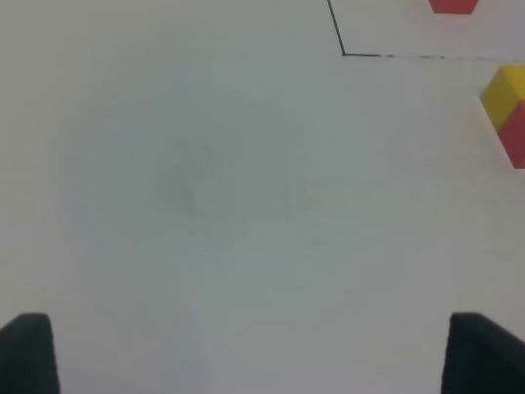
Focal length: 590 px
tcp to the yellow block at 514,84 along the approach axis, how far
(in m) 0.375 meters more.
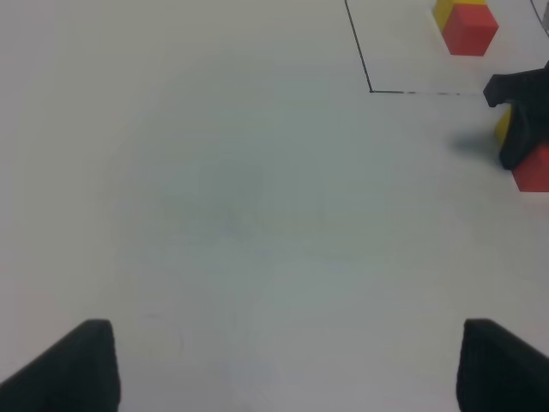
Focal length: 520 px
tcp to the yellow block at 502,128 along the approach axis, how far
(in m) 0.392 meters more.
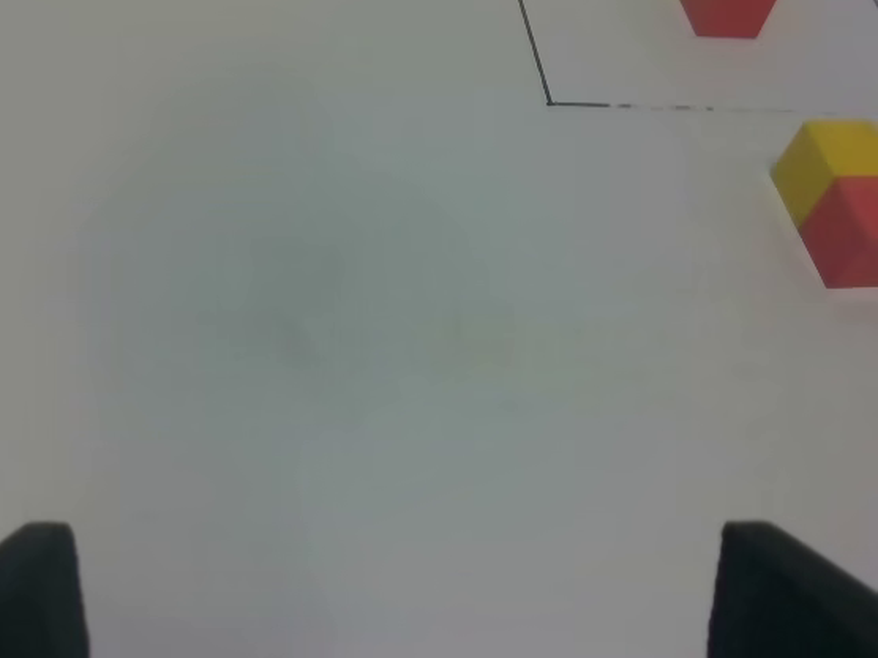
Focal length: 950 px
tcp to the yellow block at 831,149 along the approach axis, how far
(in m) 0.377 meters more.
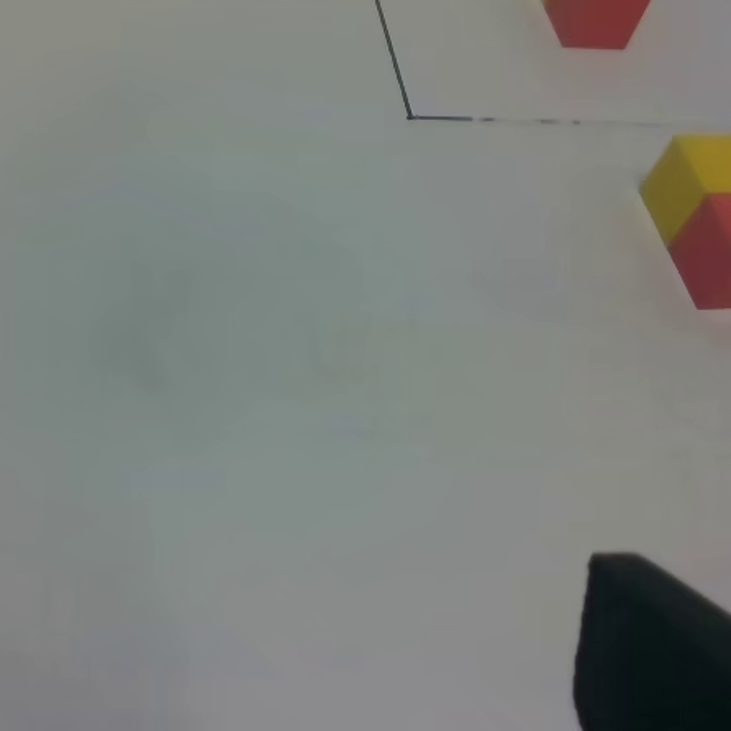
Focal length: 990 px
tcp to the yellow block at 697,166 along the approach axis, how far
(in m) 0.376 meters more.
